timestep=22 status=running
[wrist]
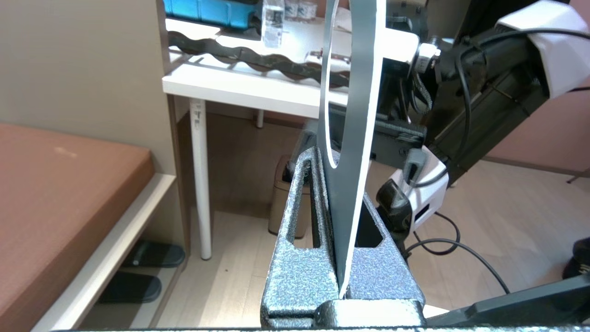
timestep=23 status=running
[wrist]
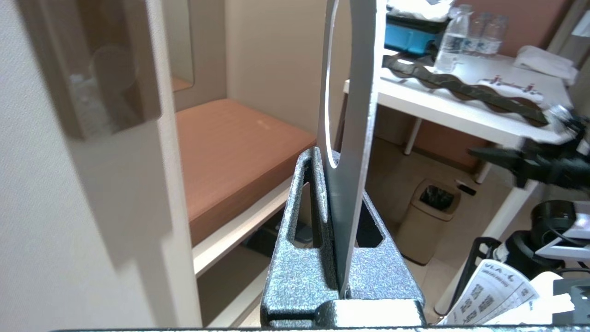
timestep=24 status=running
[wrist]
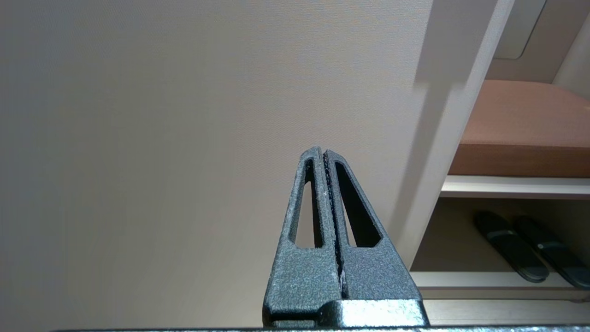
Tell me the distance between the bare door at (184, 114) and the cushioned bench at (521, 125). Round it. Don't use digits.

seventy-three centimetres

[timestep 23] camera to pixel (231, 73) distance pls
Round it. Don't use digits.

one hundred ten centimetres

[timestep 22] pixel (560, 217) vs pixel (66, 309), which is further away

pixel (560, 217)

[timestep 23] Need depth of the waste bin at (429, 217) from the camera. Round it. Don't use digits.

one hundred eleven centimetres

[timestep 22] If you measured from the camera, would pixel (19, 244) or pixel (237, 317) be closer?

pixel (19, 244)

